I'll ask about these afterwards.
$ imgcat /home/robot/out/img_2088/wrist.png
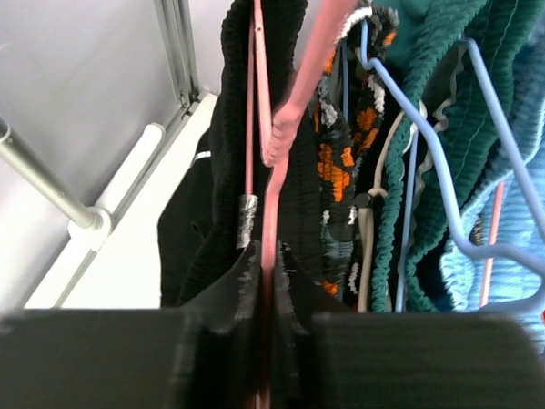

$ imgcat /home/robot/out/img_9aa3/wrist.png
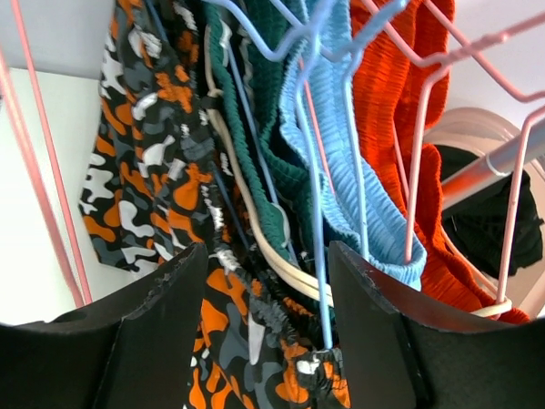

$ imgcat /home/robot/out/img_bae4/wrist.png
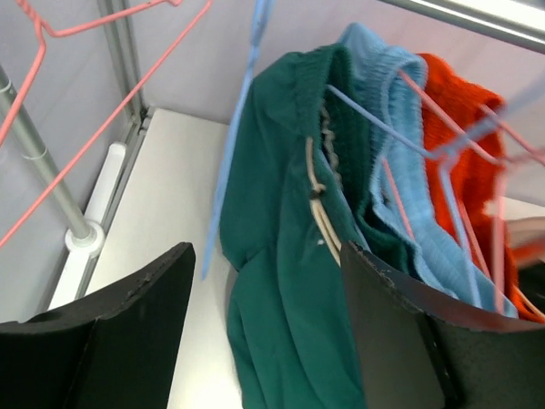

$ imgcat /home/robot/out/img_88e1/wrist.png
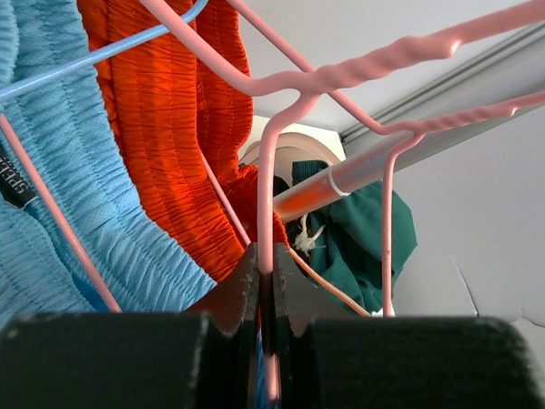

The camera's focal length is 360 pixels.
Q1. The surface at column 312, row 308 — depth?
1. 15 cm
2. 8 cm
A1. 2. 8 cm

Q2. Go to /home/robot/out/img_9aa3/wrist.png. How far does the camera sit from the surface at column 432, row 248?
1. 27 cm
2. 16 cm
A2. 1. 27 cm

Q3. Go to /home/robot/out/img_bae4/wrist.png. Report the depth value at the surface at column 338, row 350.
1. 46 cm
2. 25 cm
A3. 1. 46 cm

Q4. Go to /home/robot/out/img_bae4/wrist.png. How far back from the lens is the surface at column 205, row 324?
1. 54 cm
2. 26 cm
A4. 1. 54 cm

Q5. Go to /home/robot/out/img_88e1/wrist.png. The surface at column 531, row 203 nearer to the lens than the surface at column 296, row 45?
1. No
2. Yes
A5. 1. No

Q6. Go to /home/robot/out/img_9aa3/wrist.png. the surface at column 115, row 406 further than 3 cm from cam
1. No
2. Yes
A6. 2. Yes

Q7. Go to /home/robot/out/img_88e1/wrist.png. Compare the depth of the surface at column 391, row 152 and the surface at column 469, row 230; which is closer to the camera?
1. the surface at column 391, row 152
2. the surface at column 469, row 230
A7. 1. the surface at column 391, row 152

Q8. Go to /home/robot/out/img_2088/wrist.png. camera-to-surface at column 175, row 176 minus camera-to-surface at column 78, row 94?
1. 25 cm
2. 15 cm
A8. 2. 15 cm

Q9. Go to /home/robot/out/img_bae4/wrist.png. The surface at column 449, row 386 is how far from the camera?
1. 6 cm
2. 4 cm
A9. 1. 6 cm

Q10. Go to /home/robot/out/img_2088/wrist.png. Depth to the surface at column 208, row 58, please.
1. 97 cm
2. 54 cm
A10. 2. 54 cm

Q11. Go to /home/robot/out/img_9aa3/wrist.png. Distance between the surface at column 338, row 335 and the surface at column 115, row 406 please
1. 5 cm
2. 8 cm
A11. 2. 8 cm

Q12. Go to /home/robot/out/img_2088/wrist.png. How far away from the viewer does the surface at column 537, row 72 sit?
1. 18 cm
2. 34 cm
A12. 1. 18 cm

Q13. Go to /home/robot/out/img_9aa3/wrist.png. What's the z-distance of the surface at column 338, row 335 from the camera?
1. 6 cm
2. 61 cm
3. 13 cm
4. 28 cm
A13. 3. 13 cm

